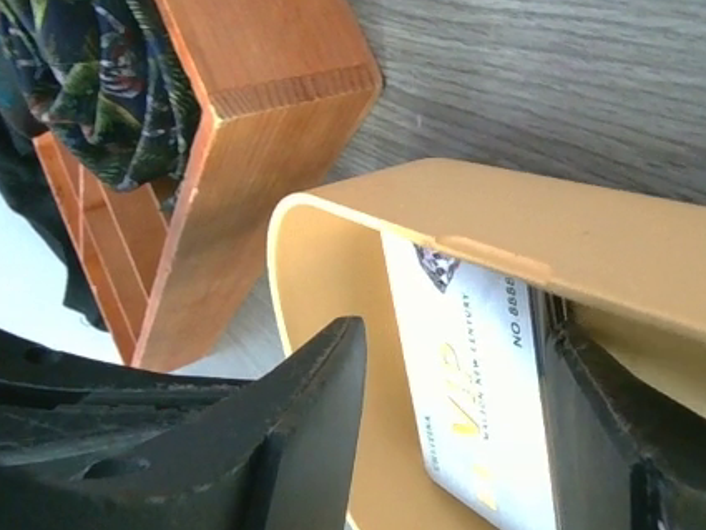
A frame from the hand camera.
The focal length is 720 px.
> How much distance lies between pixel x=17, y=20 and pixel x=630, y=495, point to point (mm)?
Straight-line distance, pixel x=17, y=20 to pixel x=630, y=495: 191 mm.
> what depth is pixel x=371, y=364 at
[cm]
Measured from the camera, pixel x=371, y=364 is 19.1 cm away.
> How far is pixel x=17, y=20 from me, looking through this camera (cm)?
From the viewpoint of this photo, pixel x=17, y=20 is 19.6 cm away.
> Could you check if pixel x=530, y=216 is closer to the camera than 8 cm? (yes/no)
no
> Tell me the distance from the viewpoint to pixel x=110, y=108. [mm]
From where the picture was taken, pixel x=110, y=108 is about 211 mm away.
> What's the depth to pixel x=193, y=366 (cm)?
Relative to the camera, pixel x=193, y=366 sits at a depth of 54.1 cm.
